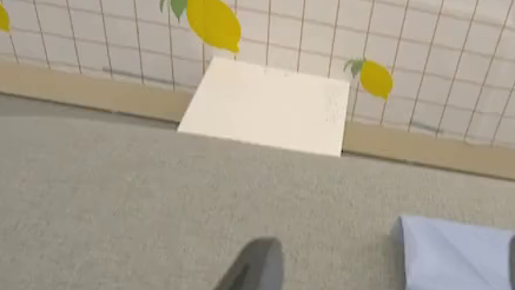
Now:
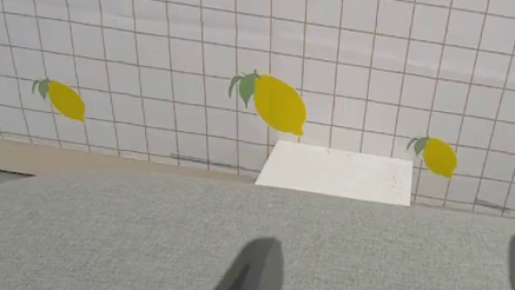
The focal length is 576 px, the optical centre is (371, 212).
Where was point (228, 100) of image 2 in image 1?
[159, 15]
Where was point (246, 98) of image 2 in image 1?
[179, 13]
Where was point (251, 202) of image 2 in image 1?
[174, 156]
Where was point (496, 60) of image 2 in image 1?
out of view
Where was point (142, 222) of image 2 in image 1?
[68, 179]
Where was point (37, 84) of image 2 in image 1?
out of view
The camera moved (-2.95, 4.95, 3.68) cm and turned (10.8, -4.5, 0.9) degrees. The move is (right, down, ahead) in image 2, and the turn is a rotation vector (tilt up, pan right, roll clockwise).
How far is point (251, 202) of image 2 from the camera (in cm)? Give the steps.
In image 1: (174, 156)
Lens distortion: small
With the camera's turn undone = (174, 156) rotated by (-10.8, 4.5, -0.9) degrees = (223, 268)
Disparity in y = 268 − 202 = 66 px
Pixels from centre = 268 − 212 = 56 px
Depth = (focal length × move down − pixels from centre × move ahead) ÷ disparity = (576 × 4.95 − 56 × 3.68) ÷ 66 = (2851.2 − 206.08) ÷ 66 = 2645.12 ÷ 66 = 40.1 cm
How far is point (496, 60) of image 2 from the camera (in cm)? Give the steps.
In image 1: out of view, so can't triangulate
Depth ≈ 82.7 cm
